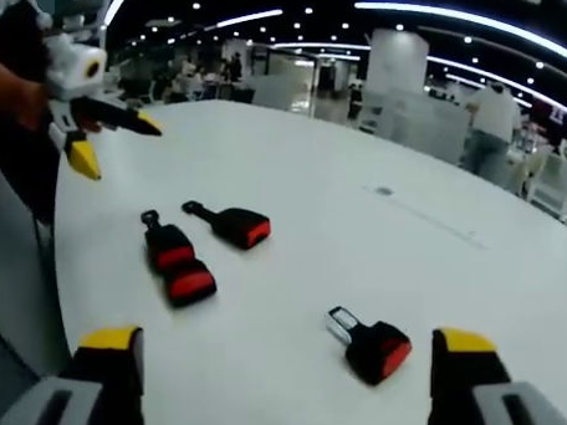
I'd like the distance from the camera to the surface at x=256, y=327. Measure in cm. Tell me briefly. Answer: Around 23.2 centimeters.
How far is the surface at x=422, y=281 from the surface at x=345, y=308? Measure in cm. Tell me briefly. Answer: About 13.0 centimeters, straight-line.
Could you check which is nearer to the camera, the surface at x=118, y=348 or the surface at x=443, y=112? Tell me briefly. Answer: The surface at x=118, y=348 is the nearer one.
